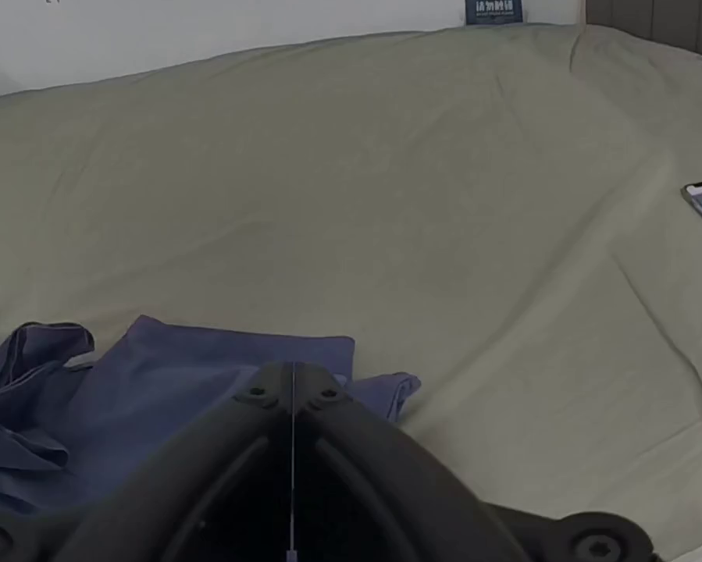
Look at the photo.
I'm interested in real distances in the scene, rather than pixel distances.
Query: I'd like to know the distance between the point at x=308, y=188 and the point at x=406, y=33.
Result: 75.6 cm
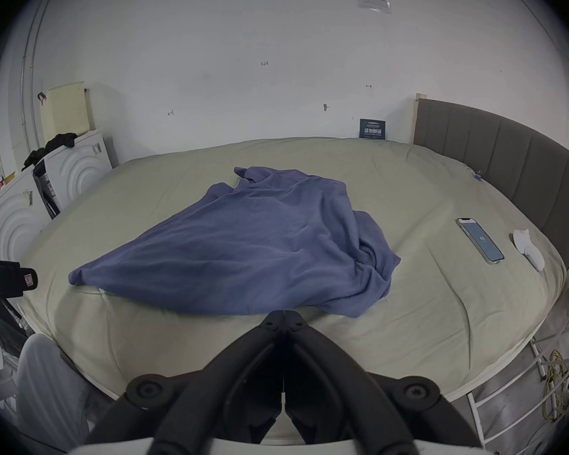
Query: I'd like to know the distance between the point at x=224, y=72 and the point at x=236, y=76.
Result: 7.7 cm
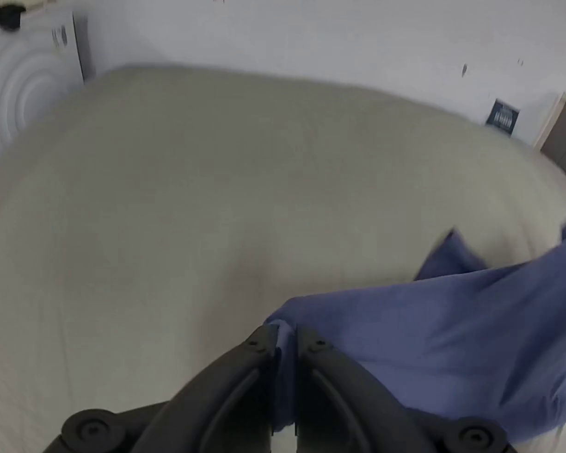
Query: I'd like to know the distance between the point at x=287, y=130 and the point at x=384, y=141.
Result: 22.2 cm
